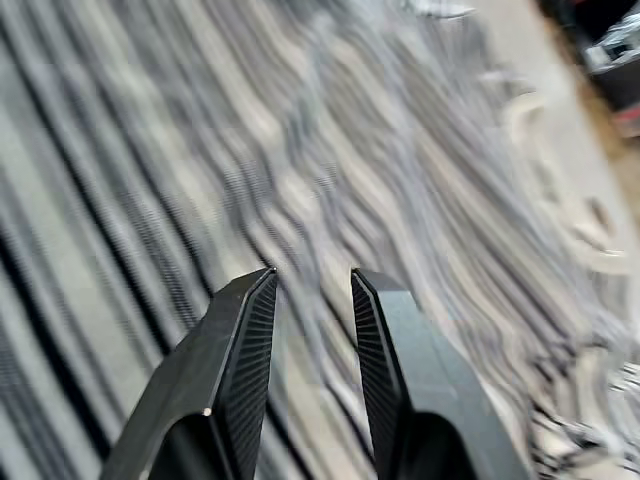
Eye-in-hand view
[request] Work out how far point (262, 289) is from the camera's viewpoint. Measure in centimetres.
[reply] 8.2 cm
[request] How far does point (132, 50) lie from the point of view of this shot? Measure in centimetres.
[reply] 13.4 cm
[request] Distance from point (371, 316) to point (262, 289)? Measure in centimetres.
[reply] 3.0 cm
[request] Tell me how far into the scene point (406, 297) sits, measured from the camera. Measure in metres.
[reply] 0.075 m
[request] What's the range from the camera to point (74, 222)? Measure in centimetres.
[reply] 10.5 cm
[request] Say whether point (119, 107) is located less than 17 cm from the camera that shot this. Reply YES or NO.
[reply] YES
